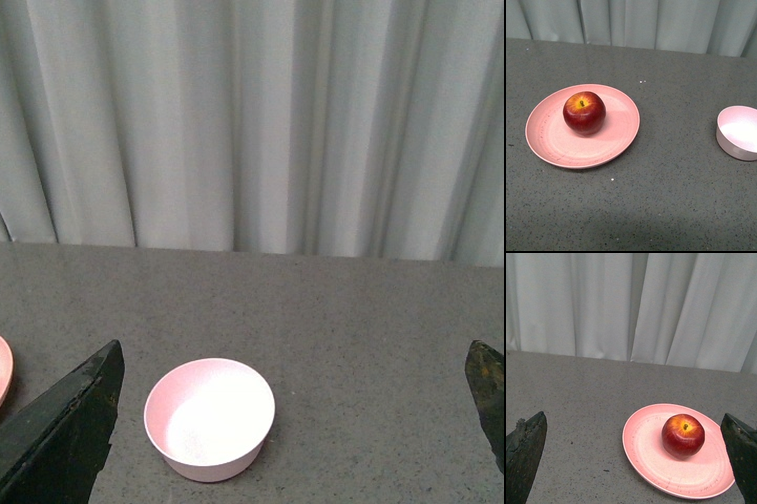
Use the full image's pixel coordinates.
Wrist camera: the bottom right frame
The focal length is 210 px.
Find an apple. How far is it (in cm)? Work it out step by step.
Pixel: (682, 434)
Opposite edges: (667, 451), (698, 420)
Apparent size = √((698 − 667)² + (451 − 420)²) = 44 px
Real size ≈ 8.4 cm
Distance from the camera = focal length × real size / apparent size = 210 × 8.4 / 44 = 40.1 cm
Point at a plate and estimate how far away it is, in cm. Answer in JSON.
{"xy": [655, 462], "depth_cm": 40.2}
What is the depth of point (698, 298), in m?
0.610
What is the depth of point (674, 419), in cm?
40.6
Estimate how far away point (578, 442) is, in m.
0.441
